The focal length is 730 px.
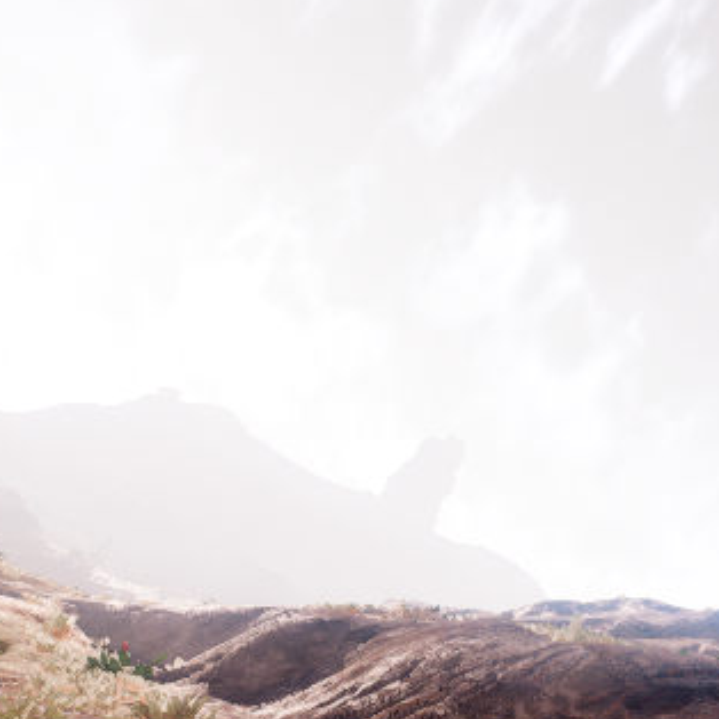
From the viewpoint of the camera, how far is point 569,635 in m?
7.75

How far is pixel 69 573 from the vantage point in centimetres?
7009

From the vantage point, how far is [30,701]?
4136mm

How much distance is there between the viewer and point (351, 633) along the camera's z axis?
1148 cm

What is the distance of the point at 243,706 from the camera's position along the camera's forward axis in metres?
9.36

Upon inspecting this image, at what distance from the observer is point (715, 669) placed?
6.43 m

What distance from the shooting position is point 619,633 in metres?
26.8

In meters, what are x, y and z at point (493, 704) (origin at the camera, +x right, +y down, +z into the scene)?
(1.18, 3.06, 6.14)

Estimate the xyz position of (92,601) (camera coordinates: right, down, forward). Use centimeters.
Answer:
(-882, 800, 2246)

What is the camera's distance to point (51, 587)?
23450mm

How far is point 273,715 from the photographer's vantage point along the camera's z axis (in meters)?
7.33
